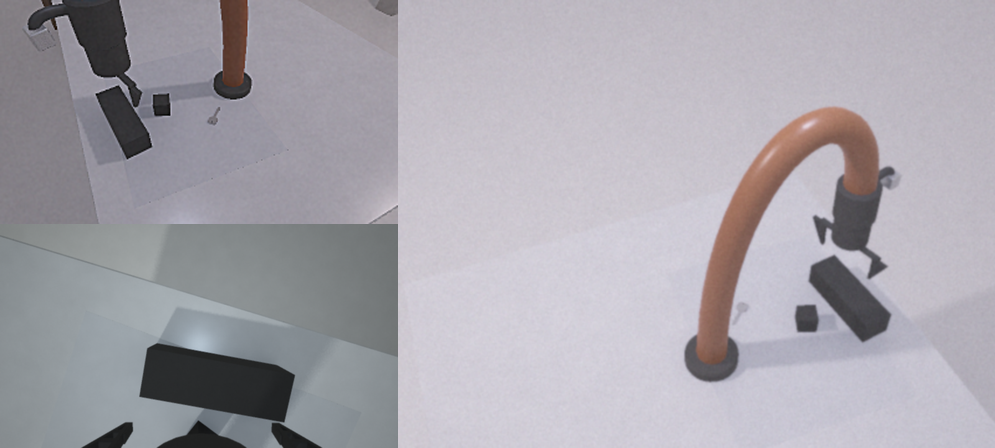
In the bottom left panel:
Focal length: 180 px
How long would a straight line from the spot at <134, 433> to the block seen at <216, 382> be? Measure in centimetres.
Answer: The spot at <134, 433> and the block seen at <216, 382> are 14.1 centimeters apart.
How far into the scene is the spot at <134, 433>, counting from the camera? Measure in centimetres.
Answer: From the viewpoint of this photo, the spot at <134, 433> is 24.4 centimeters away.
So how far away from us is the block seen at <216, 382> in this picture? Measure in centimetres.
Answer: The distance between the lens and the block seen at <216, 382> is 19.3 centimeters.
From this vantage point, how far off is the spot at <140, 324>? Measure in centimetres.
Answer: The spot at <140, 324> lies at roughly 23.4 centimeters from the camera.
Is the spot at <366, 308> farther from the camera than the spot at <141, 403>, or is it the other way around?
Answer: Between the spot at <366, 308> and the spot at <141, 403>, the one lying at greater depth is the spot at <366, 308>.
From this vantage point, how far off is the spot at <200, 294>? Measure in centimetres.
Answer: The range from the camera to the spot at <200, 294> is 94.7 centimeters.
